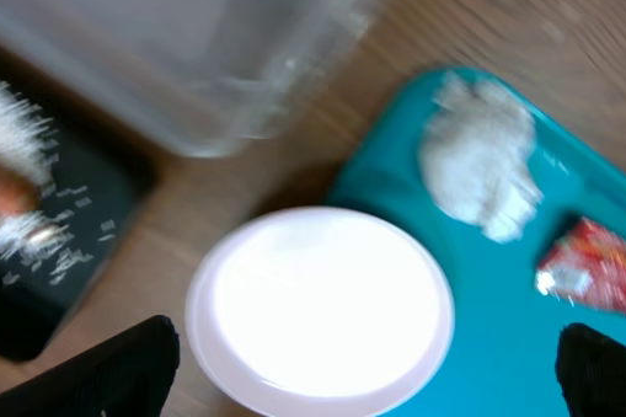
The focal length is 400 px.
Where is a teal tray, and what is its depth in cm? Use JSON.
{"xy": [495, 380], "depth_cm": 32.9}
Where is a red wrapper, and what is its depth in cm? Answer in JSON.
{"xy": [595, 271], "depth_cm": 28.4}
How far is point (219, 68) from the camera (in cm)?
27.0
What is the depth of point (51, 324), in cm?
32.1
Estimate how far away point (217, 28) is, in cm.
26.3
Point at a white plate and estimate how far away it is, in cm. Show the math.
Pixel: (320, 298)
Edge pixels: (187, 312), (453, 312)
Size in the image = 453 - 187 = 266 px
Actual size: about 18.5 cm
Depth = focal length * actual size / size in the image = 400 * 18.5 / 266 = 27.8 cm
